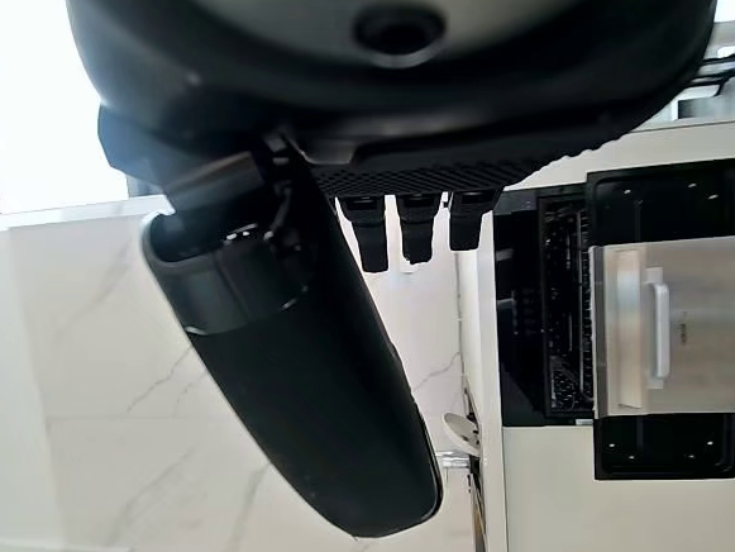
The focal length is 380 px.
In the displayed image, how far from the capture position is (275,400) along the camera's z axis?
0.07 meters

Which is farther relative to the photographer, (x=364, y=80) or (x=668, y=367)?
(x=668, y=367)

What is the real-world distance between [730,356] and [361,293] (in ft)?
2.57

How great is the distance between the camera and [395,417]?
77 millimetres

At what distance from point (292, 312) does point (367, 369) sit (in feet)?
0.06

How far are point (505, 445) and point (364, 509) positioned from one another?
96.6 cm

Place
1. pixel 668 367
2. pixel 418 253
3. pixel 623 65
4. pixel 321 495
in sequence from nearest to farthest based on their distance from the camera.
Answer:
pixel 623 65 → pixel 321 495 → pixel 418 253 → pixel 668 367

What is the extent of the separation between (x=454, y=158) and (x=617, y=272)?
66.6 cm

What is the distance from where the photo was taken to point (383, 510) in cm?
8.5

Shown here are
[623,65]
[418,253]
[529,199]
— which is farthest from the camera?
[529,199]

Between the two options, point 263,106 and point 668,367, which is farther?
point 668,367

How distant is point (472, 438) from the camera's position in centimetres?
94.0

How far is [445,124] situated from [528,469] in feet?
3.48

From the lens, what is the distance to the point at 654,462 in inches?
24.61

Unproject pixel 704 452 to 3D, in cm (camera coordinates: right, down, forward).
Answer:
(55.9, 29.3, 61.3)

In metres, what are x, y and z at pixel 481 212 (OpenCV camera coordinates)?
(0.042, -0.023, 0.142)

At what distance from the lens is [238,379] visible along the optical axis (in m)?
0.07

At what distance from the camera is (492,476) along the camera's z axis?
89.5cm

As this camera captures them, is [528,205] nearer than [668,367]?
No

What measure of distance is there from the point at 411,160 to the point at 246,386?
0.05m

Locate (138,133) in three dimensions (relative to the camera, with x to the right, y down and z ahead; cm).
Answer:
(-3.2, -2.0, 5.5)

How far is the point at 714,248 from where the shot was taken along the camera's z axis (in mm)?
584

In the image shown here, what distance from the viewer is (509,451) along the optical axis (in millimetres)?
914
